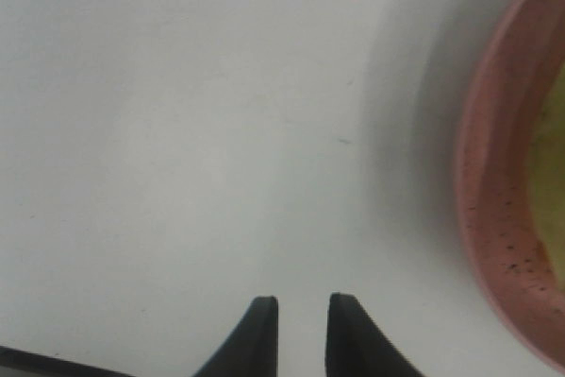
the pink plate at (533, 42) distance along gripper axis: 10.2 cm.
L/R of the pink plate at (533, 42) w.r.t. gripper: Right.
